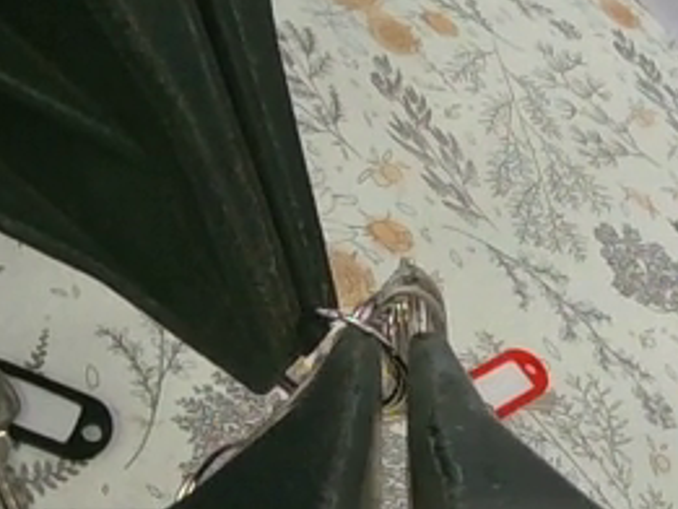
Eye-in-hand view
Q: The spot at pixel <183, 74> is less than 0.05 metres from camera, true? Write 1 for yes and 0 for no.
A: 0
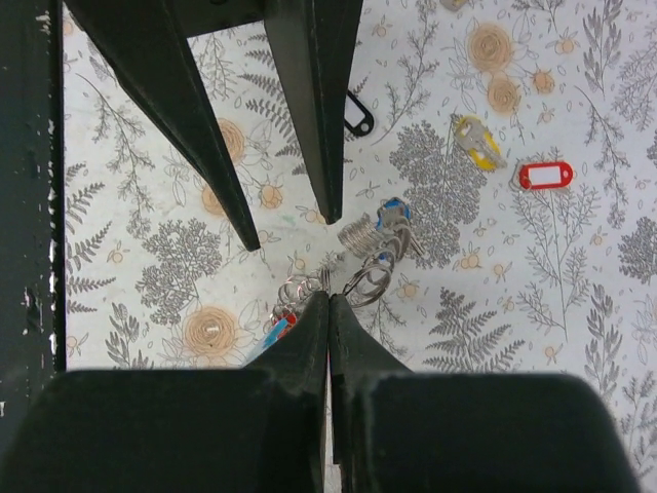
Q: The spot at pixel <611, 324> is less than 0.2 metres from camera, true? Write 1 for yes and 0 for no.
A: 0
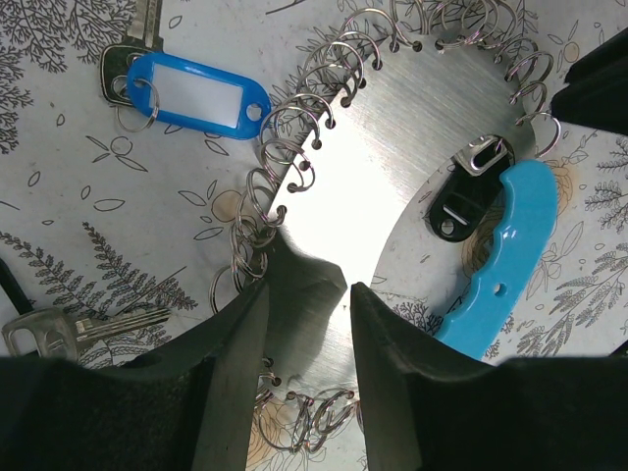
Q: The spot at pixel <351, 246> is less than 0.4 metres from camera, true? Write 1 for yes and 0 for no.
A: 1
